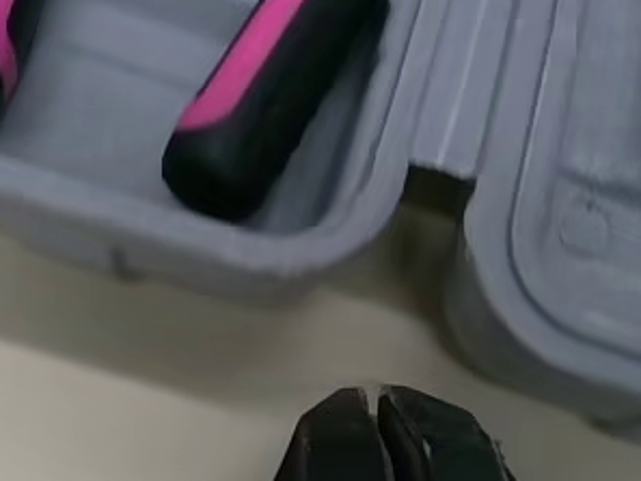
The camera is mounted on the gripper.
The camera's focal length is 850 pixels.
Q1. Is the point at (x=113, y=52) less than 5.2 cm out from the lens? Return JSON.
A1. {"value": false}

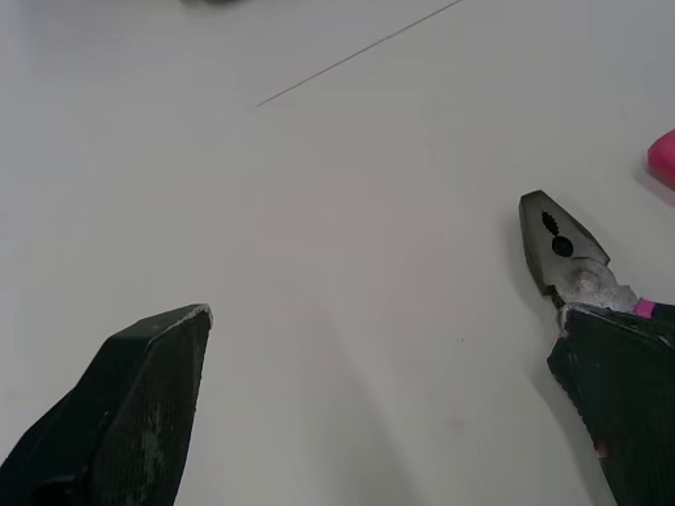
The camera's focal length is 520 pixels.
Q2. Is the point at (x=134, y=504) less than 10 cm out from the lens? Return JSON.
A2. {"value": true}

